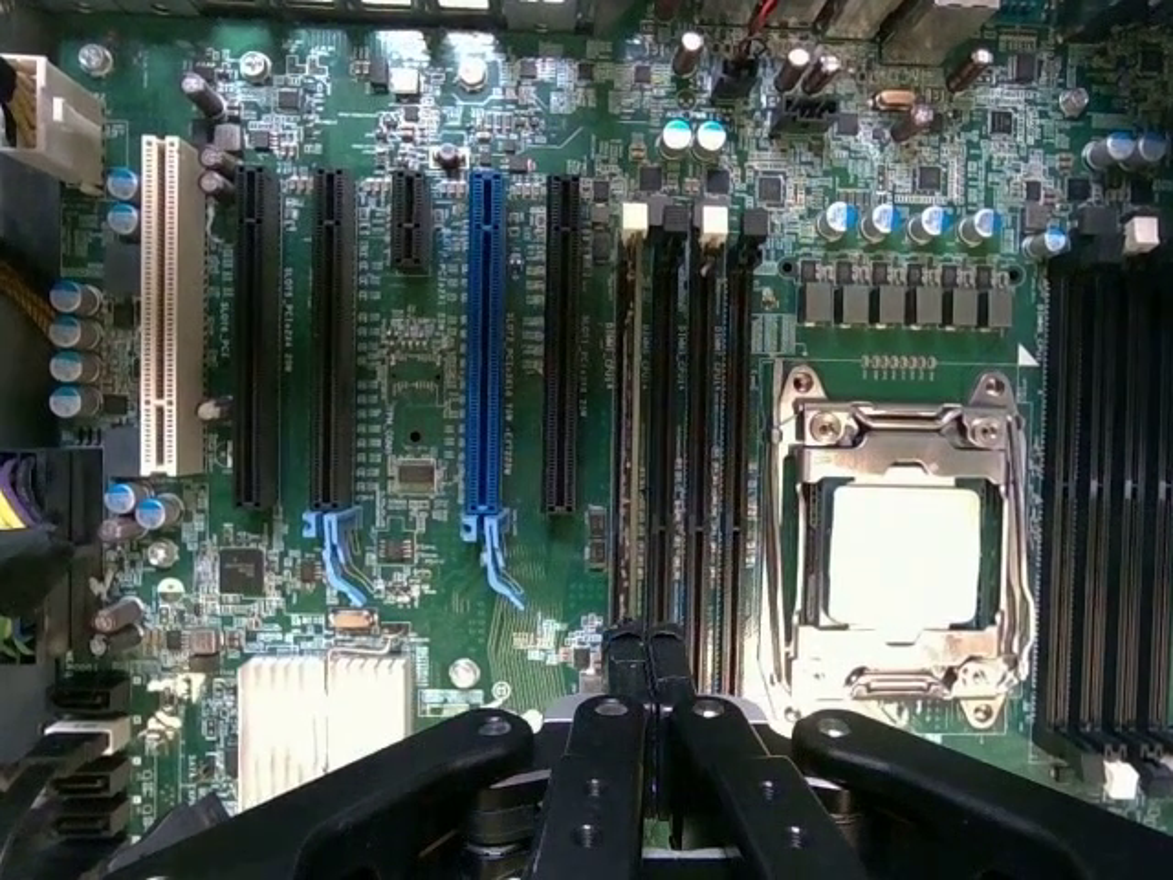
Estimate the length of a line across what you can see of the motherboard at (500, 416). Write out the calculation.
True size ≈ 27.9 cm
Endpoints: (59, 417), (1074, 416)
Apparent size = √((1074 - 59)² + (417 - 416)²) = 1015 px
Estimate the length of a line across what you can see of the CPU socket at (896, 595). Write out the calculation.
True size ≈ 8.4 cm
Endpoints: (893, 703), (904, 404)
Apparent size = √((904 - 893)² + (703 - 404)²) = 299 px
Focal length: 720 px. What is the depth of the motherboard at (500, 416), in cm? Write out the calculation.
Depth = focal length · true size / apparent size = 720 · 27.9 / 1015 = 19.8 cm
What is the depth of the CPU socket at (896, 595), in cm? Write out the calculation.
Depth = focal length · true size / apparent size = 720 · 8.4 / 299 = 20.2 cm
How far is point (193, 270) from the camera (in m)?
0.188
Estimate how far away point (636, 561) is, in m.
0.201
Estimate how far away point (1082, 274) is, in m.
0.198
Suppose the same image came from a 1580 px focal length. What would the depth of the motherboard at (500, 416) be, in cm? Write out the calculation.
Depth = focal length · true size / apparent size = 1580 · 27.9 / 1015 = 43.4 cm
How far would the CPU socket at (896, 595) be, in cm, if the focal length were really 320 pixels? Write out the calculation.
Depth = focal length · true size / apparent size = 320 · 8.4 / 299 = 9.0 cm
